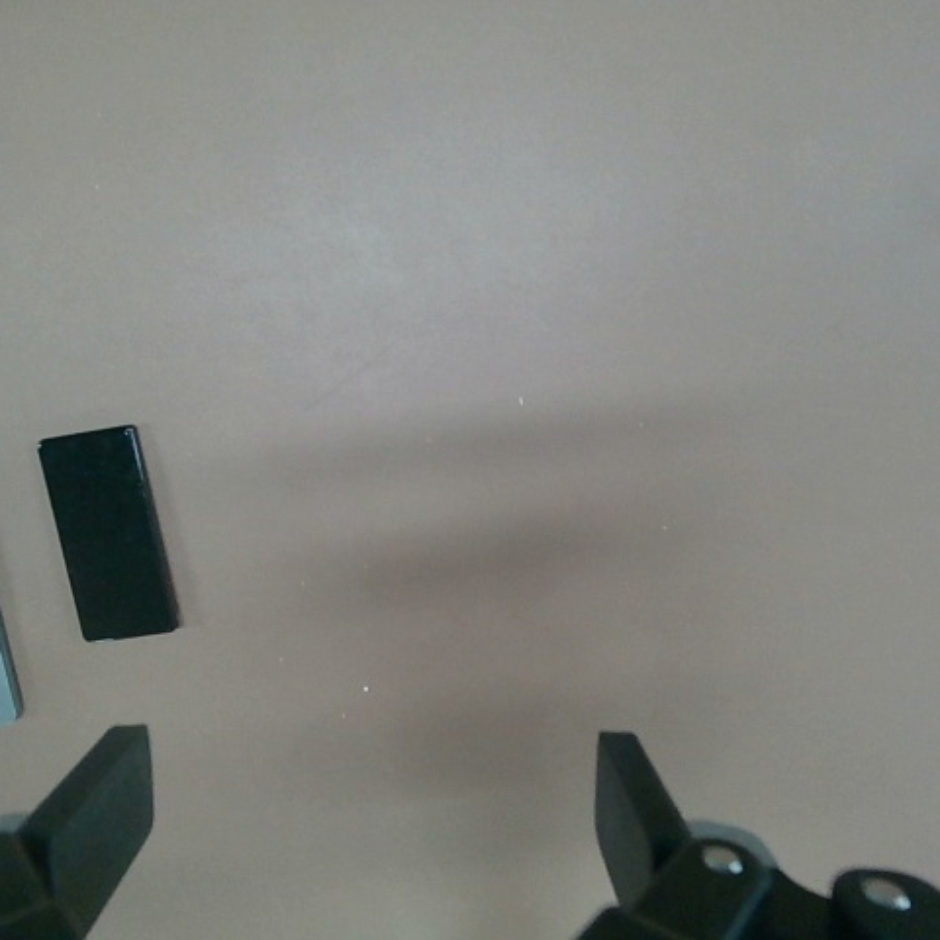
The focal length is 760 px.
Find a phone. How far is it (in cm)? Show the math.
Position in the image: (94, 469)
Opposite edges: (86, 433), (132, 636)
Size in pixels = √((132 − 86)² + (636 − 433)²) = 208 px
Physical size ≈ 15.6 cm
Distance from the camera = focal length × physical size ÷ size in pixels = 760 × 15.6 ÷ 208 = 57.0 cm
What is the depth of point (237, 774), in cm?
60.0
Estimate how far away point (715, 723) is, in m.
0.593
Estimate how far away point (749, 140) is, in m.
0.516
